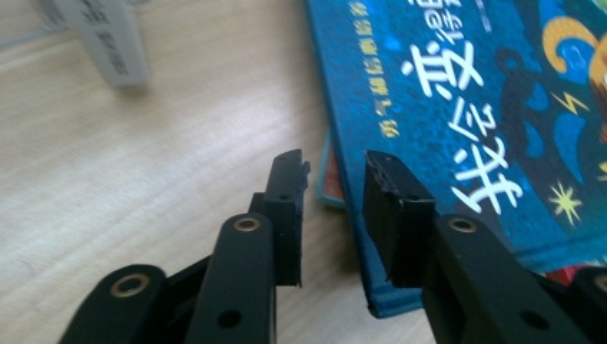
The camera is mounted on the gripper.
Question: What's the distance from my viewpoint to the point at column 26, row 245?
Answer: Maybe 109 mm.

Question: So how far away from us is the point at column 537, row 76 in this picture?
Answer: About 171 mm.

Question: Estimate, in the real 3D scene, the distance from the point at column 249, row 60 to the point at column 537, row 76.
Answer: 157 mm or so.

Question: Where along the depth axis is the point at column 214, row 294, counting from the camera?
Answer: Depth: 52 mm.

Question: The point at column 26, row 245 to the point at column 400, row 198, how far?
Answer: I'd say 128 mm.

